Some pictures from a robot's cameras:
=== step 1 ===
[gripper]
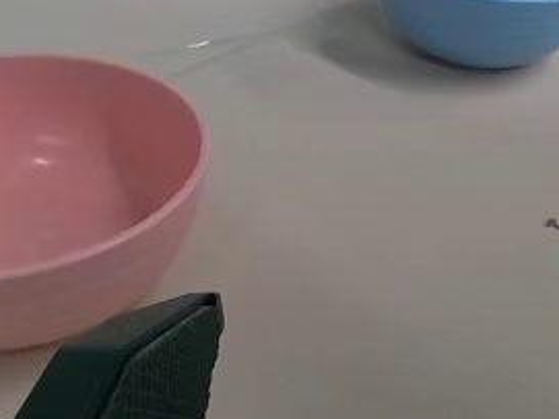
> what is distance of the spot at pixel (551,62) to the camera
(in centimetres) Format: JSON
{"value_cm": 45.4}
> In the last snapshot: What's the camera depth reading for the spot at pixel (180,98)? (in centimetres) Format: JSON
{"value_cm": 30.0}
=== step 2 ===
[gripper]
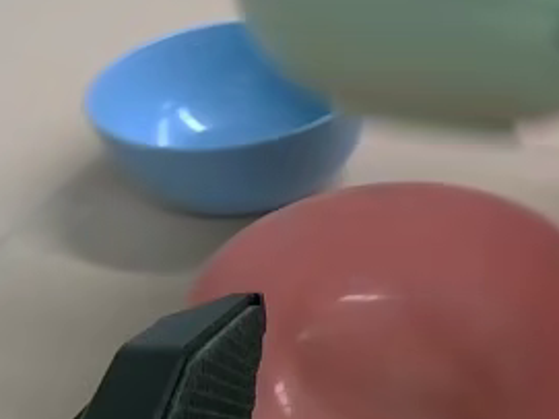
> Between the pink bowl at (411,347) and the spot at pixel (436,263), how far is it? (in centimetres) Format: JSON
{"value_cm": 3.3}
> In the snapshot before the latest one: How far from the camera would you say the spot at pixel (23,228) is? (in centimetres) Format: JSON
{"value_cm": 31.3}
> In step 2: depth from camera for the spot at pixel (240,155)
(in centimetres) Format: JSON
{"value_cm": 35.4}
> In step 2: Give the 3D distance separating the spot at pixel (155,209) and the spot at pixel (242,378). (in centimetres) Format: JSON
{"value_cm": 31.8}
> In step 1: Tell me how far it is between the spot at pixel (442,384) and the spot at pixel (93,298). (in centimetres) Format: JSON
{"value_cm": 11.3}
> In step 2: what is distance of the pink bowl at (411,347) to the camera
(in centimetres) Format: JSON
{"value_cm": 29.2}
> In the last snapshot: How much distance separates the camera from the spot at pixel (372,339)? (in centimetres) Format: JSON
{"value_cm": 29.8}
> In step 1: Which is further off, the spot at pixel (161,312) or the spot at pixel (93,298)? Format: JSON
{"value": "spot at pixel (93,298)"}
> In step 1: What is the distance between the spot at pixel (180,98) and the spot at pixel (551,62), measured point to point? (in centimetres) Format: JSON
{"value_cm": 24.8}
